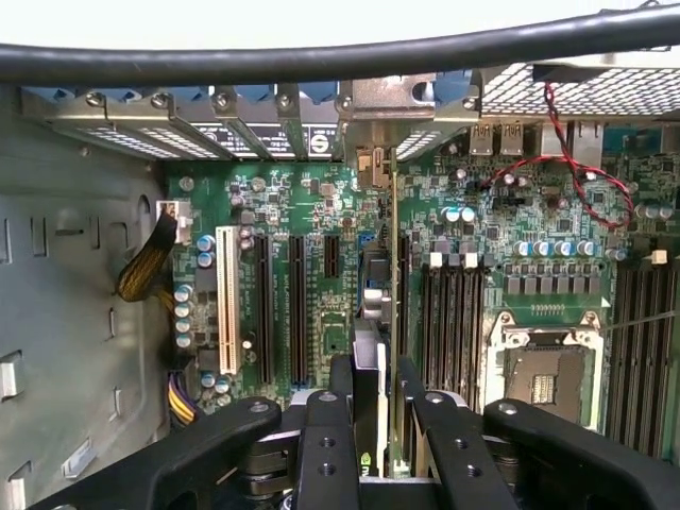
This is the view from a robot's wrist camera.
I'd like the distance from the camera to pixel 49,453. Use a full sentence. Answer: Pixel 49,453 has a depth from the camera of 14.9 cm.
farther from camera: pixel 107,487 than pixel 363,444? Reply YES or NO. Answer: NO
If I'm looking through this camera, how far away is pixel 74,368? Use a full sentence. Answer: In camera coordinates, pixel 74,368 has a depth of 16.4 cm.
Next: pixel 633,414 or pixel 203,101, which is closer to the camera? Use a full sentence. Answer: Between pixel 633,414 and pixel 203,101, the one that comes first in depth is pixel 203,101.
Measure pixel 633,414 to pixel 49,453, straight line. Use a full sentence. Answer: As the crow flies, pixel 633,414 to pixel 49,453 is 32.4 cm.
